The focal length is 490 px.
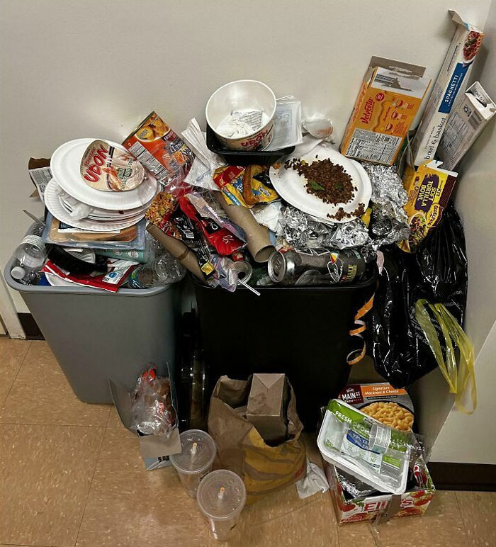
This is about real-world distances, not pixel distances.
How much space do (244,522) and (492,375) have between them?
763 millimetres

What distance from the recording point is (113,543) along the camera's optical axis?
1.33 meters

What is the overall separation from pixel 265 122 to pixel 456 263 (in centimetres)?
54

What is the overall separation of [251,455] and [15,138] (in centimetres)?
103

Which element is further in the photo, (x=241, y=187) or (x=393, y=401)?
(x=393, y=401)

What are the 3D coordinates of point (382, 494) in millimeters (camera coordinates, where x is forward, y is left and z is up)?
(1281, -350, -574)

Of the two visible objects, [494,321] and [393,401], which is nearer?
[494,321]

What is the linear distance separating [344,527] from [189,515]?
0.43 m

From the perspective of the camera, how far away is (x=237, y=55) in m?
1.14

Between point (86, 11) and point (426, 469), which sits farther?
point (426, 469)

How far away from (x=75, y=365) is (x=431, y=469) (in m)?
1.08

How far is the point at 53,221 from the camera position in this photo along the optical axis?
1212 millimetres

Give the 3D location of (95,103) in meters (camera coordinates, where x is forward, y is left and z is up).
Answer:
(1.23, 0.38, 0.42)

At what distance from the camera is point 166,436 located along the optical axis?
1297 millimetres

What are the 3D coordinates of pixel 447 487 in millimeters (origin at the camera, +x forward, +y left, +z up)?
(1448, -585, -628)

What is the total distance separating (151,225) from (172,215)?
0.05 m

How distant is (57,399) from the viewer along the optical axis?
165 centimetres

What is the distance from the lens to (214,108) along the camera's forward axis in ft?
3.69

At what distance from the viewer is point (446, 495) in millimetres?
1438

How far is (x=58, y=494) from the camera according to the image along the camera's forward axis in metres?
1.42

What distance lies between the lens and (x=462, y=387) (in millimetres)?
1185
